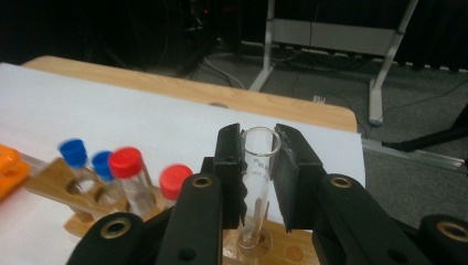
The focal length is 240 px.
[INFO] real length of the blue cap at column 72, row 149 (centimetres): 2.2
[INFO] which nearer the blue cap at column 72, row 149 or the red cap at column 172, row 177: red cap
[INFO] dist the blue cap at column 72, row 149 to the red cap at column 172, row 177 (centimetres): 8.8
